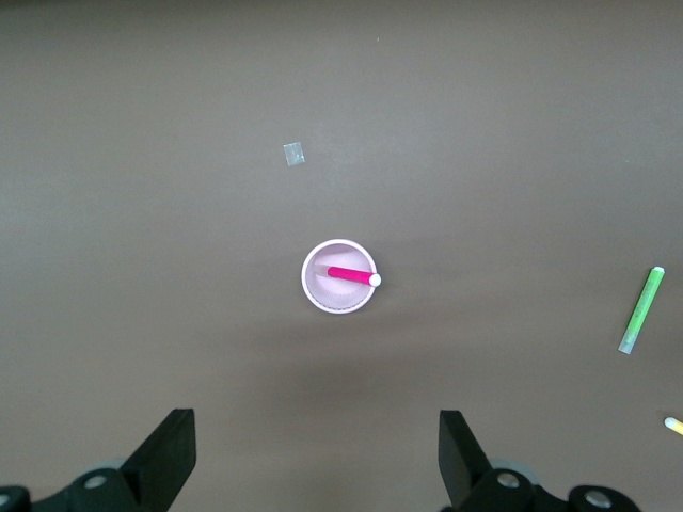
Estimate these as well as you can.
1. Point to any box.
box not visible
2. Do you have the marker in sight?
yes
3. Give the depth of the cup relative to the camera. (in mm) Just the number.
556
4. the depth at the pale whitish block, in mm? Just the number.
can't see any pale whitish block
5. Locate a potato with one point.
can't see any potato
